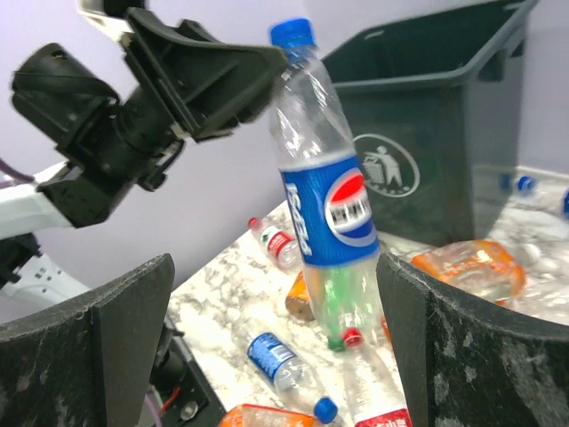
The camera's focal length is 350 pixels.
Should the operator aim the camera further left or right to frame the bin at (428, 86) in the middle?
right
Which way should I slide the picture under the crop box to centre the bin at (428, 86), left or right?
left
